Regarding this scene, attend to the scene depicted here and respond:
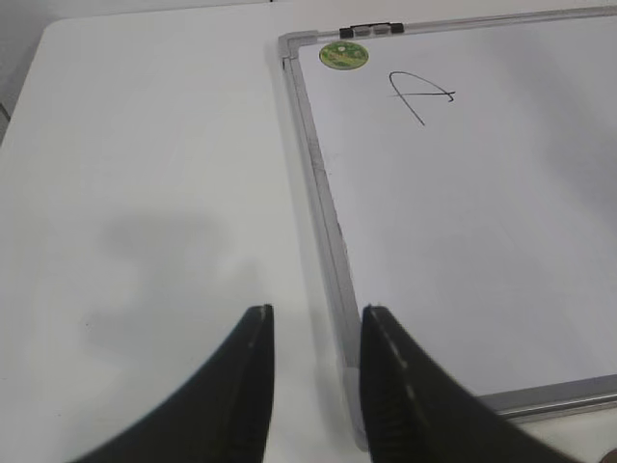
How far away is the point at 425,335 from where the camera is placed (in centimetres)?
34.4

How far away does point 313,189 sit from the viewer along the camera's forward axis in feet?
1.426

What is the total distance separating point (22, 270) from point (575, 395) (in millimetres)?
420

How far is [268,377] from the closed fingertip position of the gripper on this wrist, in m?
0.018

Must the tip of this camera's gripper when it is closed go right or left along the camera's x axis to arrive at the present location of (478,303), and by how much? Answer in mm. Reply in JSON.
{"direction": "right", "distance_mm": 126}

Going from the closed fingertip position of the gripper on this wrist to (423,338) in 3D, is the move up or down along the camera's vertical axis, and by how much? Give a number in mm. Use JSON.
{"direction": "down", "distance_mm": 53}

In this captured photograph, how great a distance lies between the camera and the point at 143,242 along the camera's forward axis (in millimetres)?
405

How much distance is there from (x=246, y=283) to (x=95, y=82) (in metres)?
0.327

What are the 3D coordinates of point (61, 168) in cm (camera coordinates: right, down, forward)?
(-23.8, -4.6, 46.1)

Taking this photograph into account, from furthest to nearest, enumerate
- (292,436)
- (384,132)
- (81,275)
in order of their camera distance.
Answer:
(384,132) → (81,275) → (292,436)

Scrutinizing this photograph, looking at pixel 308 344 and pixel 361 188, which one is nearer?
pixel 308 344

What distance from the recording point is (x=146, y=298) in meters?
0.371

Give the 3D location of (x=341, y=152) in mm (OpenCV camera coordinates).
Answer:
(32, -61, 461)

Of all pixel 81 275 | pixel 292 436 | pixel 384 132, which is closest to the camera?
pixel 292 436

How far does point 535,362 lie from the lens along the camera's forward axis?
33.1 cm

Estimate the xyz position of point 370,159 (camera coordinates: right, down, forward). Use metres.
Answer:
(0.060, -0.054, 0.455)

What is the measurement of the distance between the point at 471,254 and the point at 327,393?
16.2 centimetres

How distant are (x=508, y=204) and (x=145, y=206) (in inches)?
12.74

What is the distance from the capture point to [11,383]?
33.1 centimetres

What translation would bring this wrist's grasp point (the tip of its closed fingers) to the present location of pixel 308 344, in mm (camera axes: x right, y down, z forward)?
(-2, 58, 225)

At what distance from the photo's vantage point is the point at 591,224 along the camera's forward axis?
405 mm

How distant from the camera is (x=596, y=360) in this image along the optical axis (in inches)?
13.04

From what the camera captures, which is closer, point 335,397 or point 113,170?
point 335,397

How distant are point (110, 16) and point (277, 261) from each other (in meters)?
0.451

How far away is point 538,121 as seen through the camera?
487mm

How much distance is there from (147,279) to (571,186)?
37.8 cm
